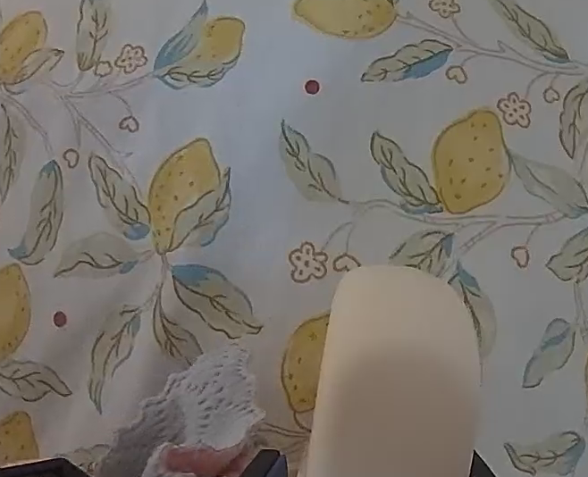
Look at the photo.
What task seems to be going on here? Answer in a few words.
Possibly handling a white knitted cloth

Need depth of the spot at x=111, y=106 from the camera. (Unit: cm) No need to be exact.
Around 29 cm.

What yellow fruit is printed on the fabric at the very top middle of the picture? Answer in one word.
Lemon

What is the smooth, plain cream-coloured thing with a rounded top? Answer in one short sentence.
It looks like a pale, rounded part of the gripper, though it's hard to be certain.

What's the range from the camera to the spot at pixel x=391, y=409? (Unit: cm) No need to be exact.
It's 11 cm away.

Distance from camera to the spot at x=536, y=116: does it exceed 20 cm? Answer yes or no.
yes

